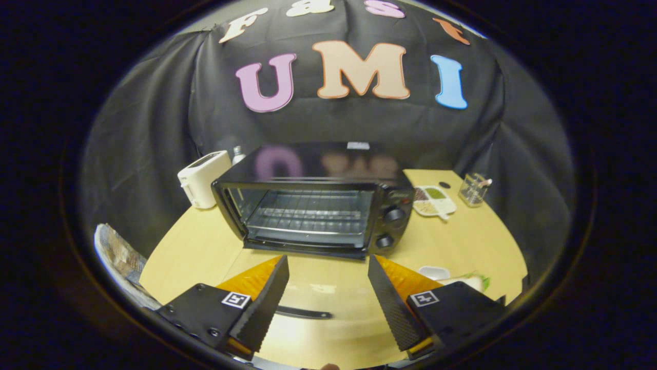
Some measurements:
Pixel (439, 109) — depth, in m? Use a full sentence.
From the lens, pixel (439, 109) is about 0.505 m away.
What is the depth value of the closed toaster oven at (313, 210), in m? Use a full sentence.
The distance between the lens and the closed toaster oven at (313, 210) is 0.399 m.
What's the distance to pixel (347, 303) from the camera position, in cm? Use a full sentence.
Pixel (347, 303) has a depth from the camera of 22.1 cm.
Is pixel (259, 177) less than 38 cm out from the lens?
Yes
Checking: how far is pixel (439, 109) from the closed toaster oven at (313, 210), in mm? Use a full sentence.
From pixel (439, 109) to the closed toaster oven at (313, 210) it is 661 mm.
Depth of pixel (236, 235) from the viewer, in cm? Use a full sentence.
Pixel (236, 235) has a depth from the camera of 31.1 cm.
